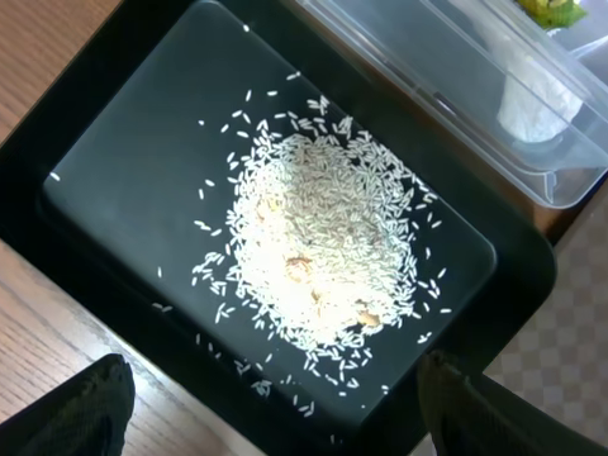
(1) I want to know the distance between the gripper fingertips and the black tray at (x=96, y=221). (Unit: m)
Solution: 0.190
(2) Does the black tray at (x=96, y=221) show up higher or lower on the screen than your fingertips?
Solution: higher
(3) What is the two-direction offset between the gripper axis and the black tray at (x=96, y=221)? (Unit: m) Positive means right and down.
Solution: (-0.106, 0.033)
